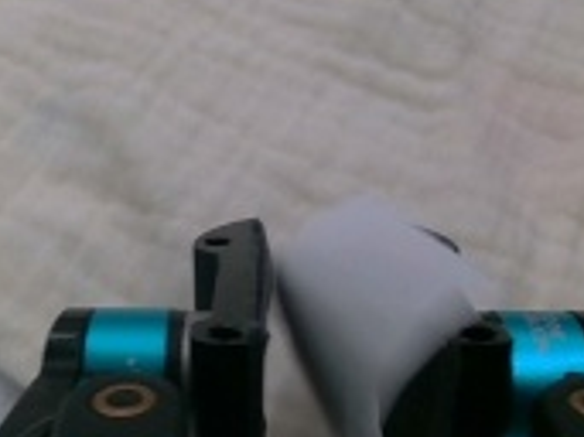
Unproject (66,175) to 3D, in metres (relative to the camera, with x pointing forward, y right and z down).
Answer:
(0.140, -0.043, -0.008)

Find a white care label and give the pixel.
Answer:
(387, 308)

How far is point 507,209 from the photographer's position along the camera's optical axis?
0.471ft

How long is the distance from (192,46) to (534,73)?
0.073 meters

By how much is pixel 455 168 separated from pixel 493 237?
16mm

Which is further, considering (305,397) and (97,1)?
(97,1)

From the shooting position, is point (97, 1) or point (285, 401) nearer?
point (285, 401)

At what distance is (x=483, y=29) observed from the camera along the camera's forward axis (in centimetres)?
16.9

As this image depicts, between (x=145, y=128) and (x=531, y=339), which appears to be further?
(x=145, y=128)

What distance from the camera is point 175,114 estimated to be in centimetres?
14.9

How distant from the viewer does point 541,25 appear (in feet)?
0.559

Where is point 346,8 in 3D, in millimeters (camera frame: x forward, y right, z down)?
(169, 12, -47)

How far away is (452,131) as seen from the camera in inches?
6.00

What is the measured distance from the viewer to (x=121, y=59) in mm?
156

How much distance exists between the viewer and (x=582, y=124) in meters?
0.156

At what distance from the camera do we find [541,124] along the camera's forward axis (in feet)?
0.509
